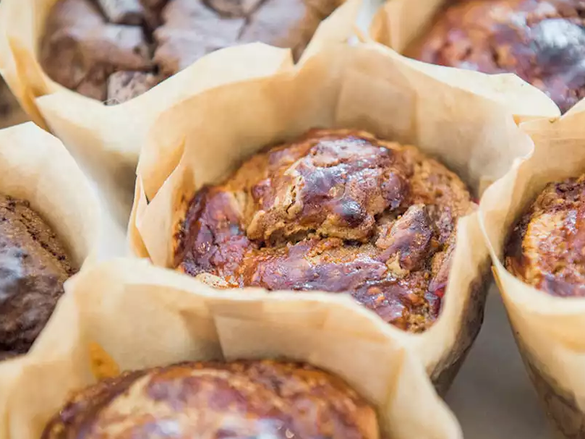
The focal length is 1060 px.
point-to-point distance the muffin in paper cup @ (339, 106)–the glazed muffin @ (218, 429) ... 11cm
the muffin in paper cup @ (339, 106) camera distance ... 28cm
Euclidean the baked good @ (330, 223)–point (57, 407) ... 7cm
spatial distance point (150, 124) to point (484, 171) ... 8cm
